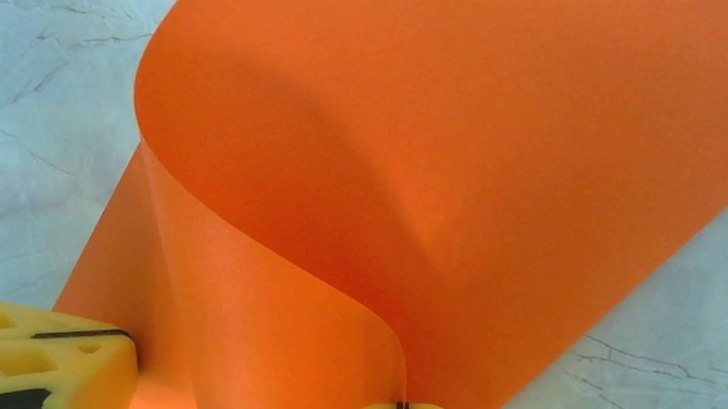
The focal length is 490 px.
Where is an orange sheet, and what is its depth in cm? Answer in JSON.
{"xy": [419, 153], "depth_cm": 9.3}
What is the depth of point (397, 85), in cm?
9.1
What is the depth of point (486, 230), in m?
0.091
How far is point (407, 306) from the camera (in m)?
0.099
